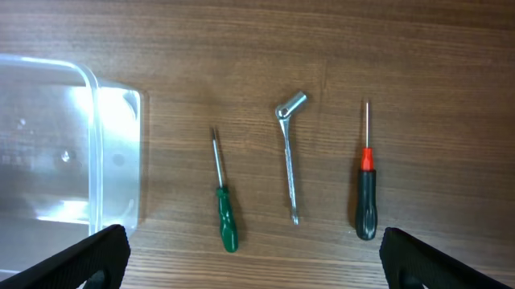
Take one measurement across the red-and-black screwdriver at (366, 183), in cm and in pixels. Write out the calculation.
Physical size ≈ 14.4 cm
Opposite edges: (366, 103), (366, 239)
Size in the image = 239 - 103 = 136 px
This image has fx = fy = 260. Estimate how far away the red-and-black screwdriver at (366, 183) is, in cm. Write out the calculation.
Distance from the camera = focal length × physical size / size in the image = 260 × 14.4 / 136 = 27.5 cm
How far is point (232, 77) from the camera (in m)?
0.275
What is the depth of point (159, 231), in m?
0.299
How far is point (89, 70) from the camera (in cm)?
27.9
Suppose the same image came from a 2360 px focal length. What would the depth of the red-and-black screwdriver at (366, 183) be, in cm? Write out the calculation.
Distance from the camera = focal length × physical size / size in the image = 2360 × 14.4 / 136 = 249.9 cm
